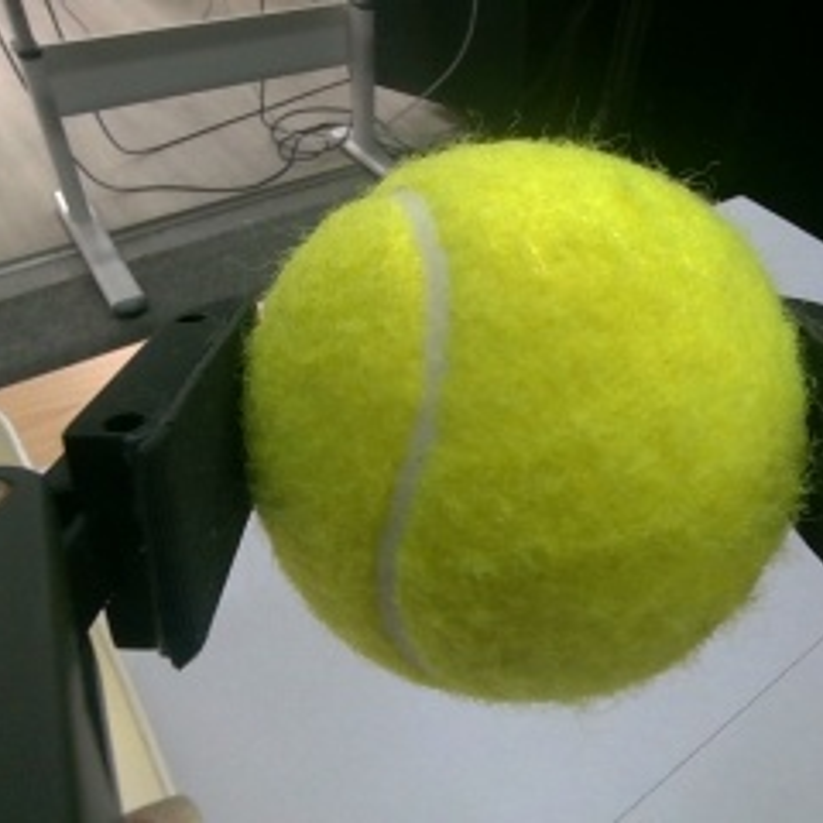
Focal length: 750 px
Please check if the yellow-green tennis ball at <526, 396>'s width goes beyond 3 centimeters. -> Yes
